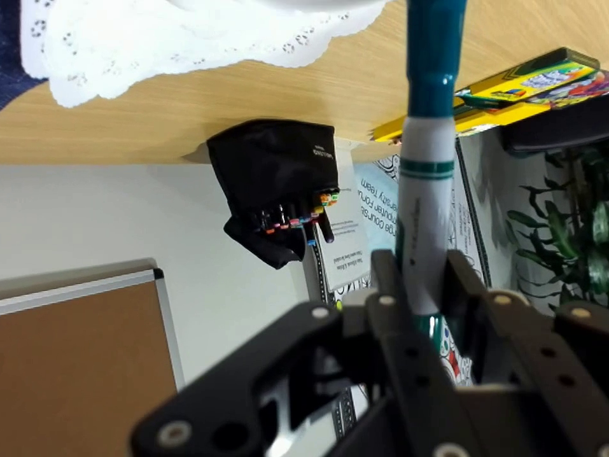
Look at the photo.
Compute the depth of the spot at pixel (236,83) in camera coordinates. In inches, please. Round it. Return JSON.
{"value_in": 21}
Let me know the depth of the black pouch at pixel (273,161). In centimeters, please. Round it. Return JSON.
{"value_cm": 69}
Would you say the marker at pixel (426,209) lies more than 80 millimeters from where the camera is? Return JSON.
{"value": true}
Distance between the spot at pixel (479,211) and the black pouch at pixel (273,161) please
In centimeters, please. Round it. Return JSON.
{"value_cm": 186}
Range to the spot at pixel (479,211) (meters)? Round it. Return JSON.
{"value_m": 2.30}
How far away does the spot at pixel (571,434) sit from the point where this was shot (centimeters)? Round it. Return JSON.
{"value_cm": 7}
